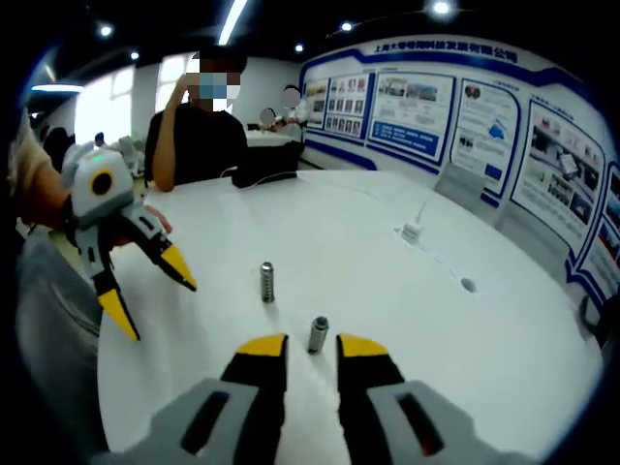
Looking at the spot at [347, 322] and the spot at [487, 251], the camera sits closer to the spot at [347, 322].
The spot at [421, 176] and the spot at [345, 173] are 1.66m apart.
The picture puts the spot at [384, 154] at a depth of 2.40m.
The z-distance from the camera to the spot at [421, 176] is 2.00m.
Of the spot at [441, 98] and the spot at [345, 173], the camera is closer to the spot at [345, 173].
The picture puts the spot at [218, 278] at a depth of 0.26m.
